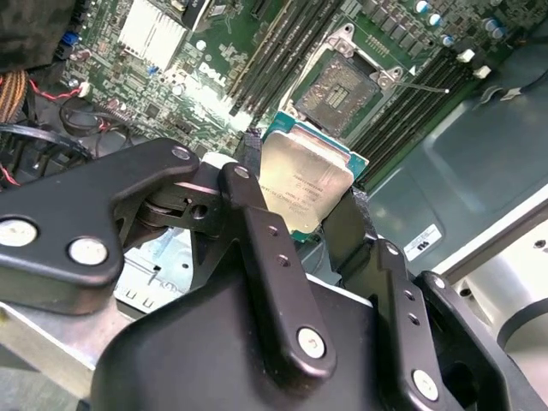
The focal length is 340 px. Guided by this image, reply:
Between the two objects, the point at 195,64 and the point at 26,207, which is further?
the point at 195,64

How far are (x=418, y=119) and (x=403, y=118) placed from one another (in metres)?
0.01

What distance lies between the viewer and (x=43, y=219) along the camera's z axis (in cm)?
6.0

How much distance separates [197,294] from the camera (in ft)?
0.22

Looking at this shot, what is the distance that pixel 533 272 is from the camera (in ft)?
1.12

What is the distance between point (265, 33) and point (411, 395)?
0.931ft

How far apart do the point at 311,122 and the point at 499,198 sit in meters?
0.16

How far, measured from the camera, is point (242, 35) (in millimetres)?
283

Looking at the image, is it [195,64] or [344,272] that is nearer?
[344,272]

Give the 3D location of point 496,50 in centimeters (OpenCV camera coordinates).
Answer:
(18.4, -12.6, 27.6)

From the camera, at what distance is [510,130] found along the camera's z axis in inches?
9.31

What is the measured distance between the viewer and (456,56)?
27.1 cm

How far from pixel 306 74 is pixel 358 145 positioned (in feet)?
0.27

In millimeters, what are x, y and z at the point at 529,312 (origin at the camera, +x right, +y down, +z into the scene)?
(242, 103, 317)

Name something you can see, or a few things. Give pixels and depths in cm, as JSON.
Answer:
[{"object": "cpu", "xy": [306, 177], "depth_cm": 14.5}]

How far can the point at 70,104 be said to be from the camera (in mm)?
321

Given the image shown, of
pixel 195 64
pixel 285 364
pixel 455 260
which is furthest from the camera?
pixel 195 64

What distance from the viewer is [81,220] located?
64 millimetres
